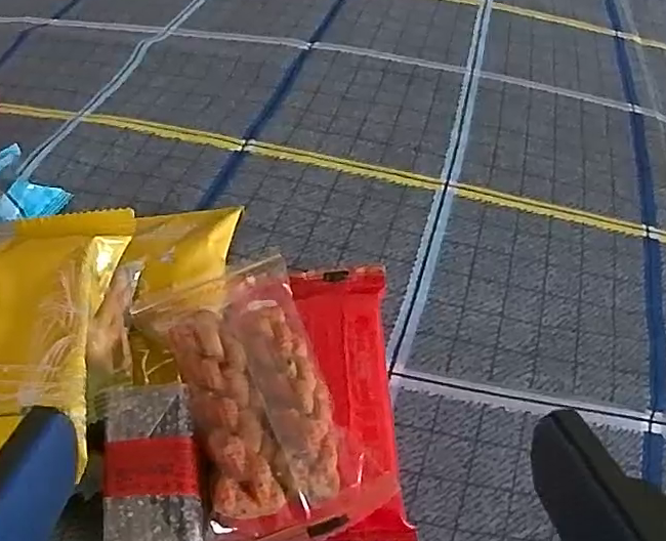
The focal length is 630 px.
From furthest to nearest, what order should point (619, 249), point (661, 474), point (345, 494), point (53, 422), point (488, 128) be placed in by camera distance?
point (488, 128) → point (619, 249) → point (661, 474) → point (345, 494) → point (53, 422)

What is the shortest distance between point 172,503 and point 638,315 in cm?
20.1

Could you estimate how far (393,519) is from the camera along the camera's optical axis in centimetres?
18.2

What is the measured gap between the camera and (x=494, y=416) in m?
0.219

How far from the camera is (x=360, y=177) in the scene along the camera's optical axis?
0.987 feet

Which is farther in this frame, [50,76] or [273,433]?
[50,76]

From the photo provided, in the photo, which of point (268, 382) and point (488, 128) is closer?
point (268, 382)

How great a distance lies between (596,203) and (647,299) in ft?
0.202

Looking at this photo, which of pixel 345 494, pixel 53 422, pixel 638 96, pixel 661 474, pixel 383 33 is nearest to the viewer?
pixel 53 422

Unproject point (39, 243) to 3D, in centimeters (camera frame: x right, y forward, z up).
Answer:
(-10.0, 19.9, 0.8)

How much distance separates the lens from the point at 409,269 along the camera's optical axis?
26.3 centimetres

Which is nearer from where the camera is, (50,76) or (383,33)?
(50,76)

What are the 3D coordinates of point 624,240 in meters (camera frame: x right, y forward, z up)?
(0.139, 0.277, 0.013)

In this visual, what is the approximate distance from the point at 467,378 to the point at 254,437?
88mm

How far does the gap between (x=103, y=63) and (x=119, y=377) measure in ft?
0.857

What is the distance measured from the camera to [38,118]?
0.331 metres

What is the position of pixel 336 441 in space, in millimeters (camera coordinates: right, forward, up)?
(1, 184, -51)

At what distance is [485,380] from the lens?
0.227 metres

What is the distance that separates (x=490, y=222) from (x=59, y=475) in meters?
0.229

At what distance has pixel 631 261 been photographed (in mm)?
268

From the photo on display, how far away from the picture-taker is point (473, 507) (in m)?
0.196

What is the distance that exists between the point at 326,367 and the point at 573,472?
0.425 feet

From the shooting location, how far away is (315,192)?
29.3 cm
